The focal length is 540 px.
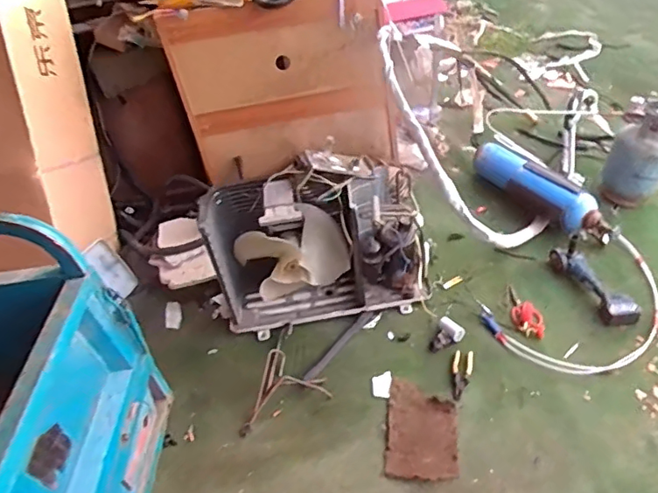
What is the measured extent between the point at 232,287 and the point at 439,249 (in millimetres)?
866

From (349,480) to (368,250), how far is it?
2.551ft

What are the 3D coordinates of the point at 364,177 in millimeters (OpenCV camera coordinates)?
(123, -241, 1870)

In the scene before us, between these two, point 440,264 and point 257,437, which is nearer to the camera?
point 257,437

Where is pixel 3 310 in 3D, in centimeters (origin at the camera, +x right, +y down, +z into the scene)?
(-79.3, 15.7, 138.2)

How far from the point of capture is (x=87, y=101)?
99.32 inches

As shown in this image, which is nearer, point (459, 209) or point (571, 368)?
point (571, 368)

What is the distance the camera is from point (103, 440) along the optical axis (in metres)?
1.161

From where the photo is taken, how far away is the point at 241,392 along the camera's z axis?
1.988m

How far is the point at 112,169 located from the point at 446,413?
1955 mm

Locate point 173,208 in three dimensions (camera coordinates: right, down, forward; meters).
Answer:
(-0.787, -0.194, 2.816)

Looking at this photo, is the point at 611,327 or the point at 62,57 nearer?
the point at 611,327

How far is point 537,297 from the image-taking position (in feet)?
6.756

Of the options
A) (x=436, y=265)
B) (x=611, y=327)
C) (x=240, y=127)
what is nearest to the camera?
(x=611, y=327)

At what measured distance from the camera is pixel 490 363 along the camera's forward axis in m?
1.828

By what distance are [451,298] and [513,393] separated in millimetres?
455

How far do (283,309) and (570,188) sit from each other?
4.229ft

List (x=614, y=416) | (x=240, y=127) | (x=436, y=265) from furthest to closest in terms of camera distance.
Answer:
1. (x=240, y=127)
2. (x=436, y=265)
3. (x=614, y=416)

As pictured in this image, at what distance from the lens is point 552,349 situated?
1.882m

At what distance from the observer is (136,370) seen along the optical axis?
132.6cm

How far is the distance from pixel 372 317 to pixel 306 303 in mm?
278

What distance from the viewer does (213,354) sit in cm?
212.1

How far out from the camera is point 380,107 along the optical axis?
8.005 feet
